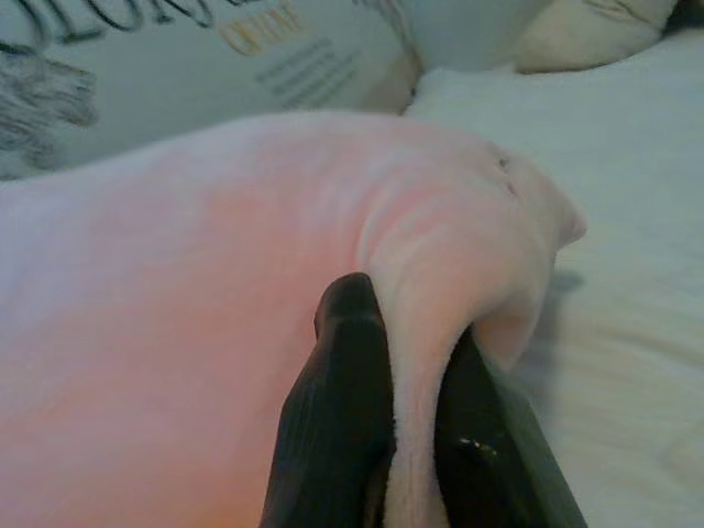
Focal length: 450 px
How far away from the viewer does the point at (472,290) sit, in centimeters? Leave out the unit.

7.2

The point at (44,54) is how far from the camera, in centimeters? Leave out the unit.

35.2

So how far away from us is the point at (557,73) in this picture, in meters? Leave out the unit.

0.834

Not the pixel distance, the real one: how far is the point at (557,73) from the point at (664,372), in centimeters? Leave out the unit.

72.1

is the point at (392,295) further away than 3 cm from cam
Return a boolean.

True

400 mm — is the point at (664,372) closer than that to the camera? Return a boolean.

True

